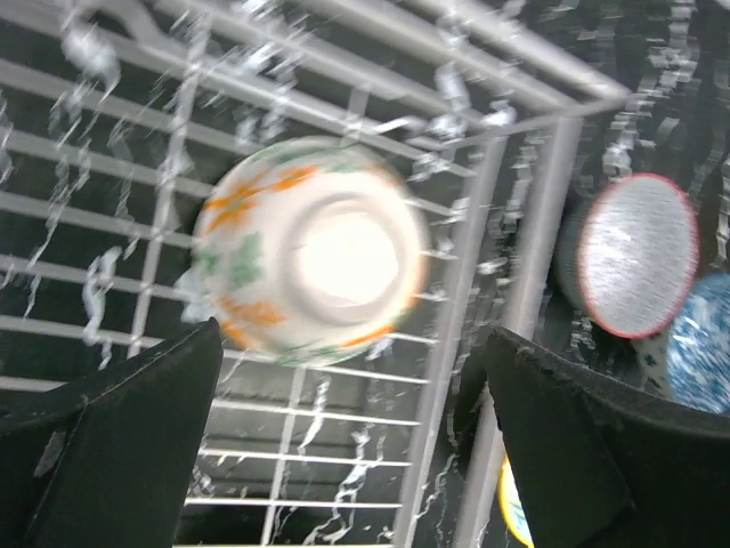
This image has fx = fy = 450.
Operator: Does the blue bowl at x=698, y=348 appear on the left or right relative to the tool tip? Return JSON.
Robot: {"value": "right"}
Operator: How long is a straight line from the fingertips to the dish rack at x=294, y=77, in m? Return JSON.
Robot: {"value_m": 0.187}
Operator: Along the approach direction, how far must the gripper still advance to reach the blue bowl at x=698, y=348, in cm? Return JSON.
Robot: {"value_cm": 13.0}
